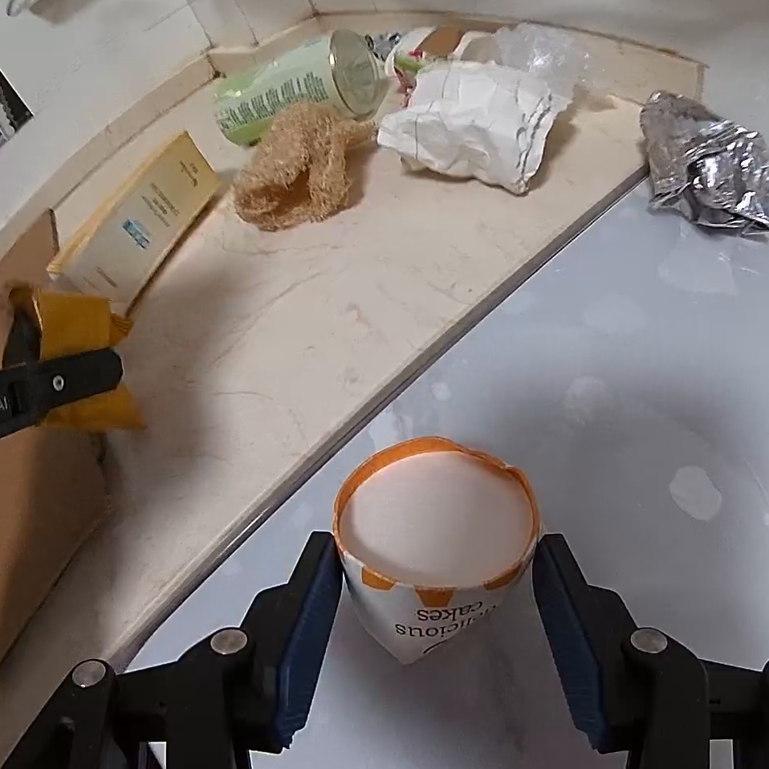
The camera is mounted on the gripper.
Q: In the image, which direction should the paper cup @ (435, 560) be nudged to increase its distance from the foil ball @ (708, 167), left or right? Return JSON.
A: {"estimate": "left"}
Q: With a depth crop keeping only points farther than some threshold, which of the paper cup @ (435, 560) or the foil ball @ (708, 167) could be kept while the other is removed? Return JSON.
A: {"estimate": "the foil ball"}
Q: Moving a pointer rightward across the image, is the paper cup @ (435, 560) reached after the foil ball @ (708, 167)? Return JSON.
A: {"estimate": "no"}
Q: Would it be incorrect to say the paper cup @ (435, 560) sits farther from the lens than the foil ball @ (708, 167)? Return JSON.
A: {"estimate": "yes"}
